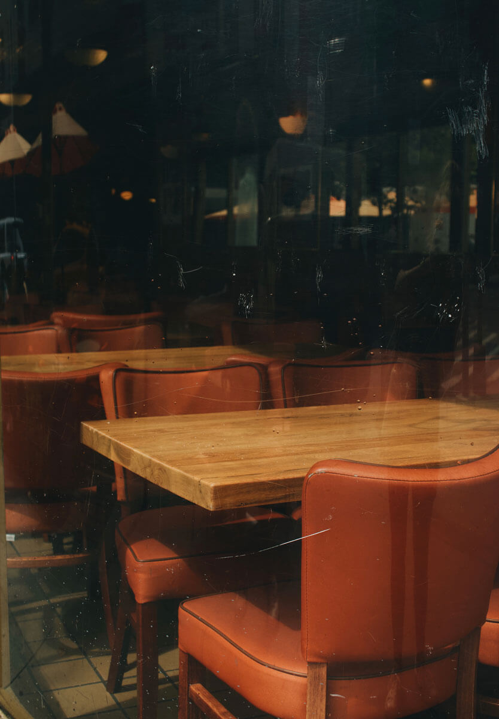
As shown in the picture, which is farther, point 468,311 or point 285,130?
point 285,130

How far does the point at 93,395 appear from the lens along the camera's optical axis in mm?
1505

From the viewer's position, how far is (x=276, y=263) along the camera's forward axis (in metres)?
1.02

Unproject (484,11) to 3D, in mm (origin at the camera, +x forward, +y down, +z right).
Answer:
(825, -405, 274)

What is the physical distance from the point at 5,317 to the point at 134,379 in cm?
57

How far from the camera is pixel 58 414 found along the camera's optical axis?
1635 millimetres

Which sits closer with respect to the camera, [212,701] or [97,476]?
[212,701]

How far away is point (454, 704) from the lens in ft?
3.06

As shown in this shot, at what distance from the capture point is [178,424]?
1280 mm

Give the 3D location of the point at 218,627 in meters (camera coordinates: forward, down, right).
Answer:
(1.14, 0.43, -0.05)

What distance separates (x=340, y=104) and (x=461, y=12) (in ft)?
0.58

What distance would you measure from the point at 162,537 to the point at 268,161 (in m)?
0.70

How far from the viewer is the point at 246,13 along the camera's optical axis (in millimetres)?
1065

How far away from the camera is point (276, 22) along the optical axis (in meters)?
1.02

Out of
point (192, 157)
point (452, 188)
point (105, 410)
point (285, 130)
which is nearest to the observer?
point (452, 188)

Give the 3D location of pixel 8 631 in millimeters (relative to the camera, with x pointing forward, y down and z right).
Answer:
(1825, 699, -621)

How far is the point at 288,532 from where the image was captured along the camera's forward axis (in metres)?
1.02

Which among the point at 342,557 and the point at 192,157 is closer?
the point at 342,557

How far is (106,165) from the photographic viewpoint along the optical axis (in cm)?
138

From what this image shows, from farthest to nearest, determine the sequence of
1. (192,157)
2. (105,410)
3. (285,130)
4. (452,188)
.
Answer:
(105,410) > (192,157) > (285,130) > (452,188)

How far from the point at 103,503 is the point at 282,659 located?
0.59 metres

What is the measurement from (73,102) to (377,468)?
103 cm

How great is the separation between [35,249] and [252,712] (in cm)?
109
